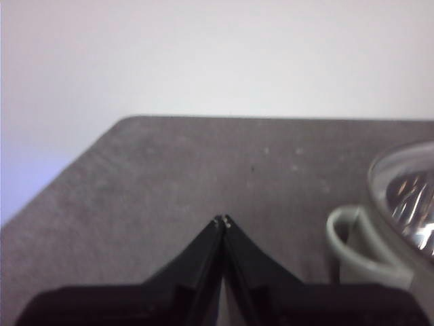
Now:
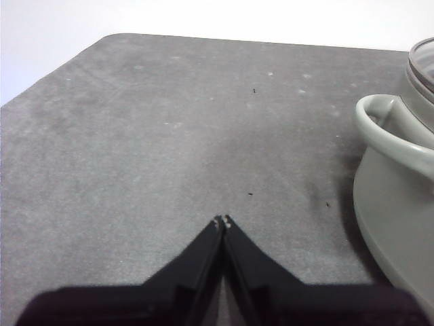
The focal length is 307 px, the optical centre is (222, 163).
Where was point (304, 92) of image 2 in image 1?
[297, 169]
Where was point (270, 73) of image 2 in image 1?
[267, 150]
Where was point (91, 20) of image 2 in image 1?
[108, 106]
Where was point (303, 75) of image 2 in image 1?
[296, 150]
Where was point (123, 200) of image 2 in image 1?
hidden
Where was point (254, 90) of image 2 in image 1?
[253, 169]
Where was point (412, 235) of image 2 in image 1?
out of view
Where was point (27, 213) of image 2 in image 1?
hidden
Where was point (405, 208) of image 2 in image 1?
hidden
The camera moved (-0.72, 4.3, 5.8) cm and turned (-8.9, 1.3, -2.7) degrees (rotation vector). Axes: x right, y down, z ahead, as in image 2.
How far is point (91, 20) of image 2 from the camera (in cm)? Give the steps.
In image 1: (108, 106)
Lens distortion: small
With the camera's turn undone = (108, 106) rotated by (8.9, -1.3, 2.7) degrees = (99, 48)
Disparity in y = 48 - 20 = 28 px
Pixels from centre = 48 - 163 = -115 px
Depth = (focal length * move down - pixels from centre * move ahead) / disparity = (307 * 4.3 - (-115) * 5.8) / 28 = (1320.1 - (-667)) / 28 = 1987.1 / 28 = 71.0 cm
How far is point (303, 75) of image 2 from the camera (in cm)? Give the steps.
In image 1: (296, 150)
Lens distortion: small
With the camera's turn undone = (296, 150) rotated by (8.9, -1.3, 2.7) degrees = (292, 105)
Disparity in y = 105 - 75 = 30 px
Pixels from centre = 105 - 163 = -58 px
Depth = (focal length * move down - pixels from centre * move ahead) / disparity = (307 * 4.3 - (-58) * 5.8) / 30 = (1320.1 - (-336.4)) / 30 = 1656.5 / 30 = 55.2 cm
